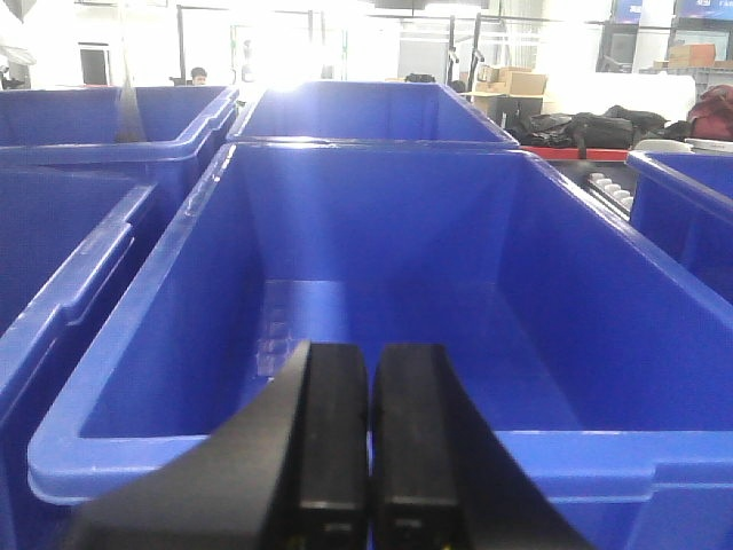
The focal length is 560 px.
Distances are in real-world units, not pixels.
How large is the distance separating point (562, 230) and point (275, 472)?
0.510 m

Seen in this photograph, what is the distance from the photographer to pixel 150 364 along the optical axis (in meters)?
0.321

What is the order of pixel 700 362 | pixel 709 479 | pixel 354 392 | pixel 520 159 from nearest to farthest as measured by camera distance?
1. pixel 354 392
2. pixel 709 479
3. pixel 700 362
4. pixel 520 159

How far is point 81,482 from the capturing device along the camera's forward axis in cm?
21.3

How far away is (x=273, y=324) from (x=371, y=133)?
1.912ft

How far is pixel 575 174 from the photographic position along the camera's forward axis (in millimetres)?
1099

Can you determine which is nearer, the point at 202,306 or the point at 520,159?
the point at 202,306

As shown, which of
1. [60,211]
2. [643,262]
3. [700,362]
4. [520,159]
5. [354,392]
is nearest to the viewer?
[354,392]

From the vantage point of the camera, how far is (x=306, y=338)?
1.841 ft

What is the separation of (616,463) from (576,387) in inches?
10.69

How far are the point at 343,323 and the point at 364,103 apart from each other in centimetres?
58.5

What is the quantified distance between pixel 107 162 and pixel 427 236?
14.09 inches

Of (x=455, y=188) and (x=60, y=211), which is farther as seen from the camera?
(x=455, y=188)

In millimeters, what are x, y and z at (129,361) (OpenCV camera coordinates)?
(-114, 56, 288)

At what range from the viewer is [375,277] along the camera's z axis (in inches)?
27.33

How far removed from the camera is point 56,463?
21.5cm

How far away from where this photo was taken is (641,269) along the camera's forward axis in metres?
0.407

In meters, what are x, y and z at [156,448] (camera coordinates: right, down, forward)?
(-0.077, 0.077, 0.222)

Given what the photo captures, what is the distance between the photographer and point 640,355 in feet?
1.320

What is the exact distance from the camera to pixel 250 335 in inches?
22.86

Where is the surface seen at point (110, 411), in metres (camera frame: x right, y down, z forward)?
(-0.112, 0.075, 0.262)

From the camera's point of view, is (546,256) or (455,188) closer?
(546,256)

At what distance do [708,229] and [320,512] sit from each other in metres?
0.569
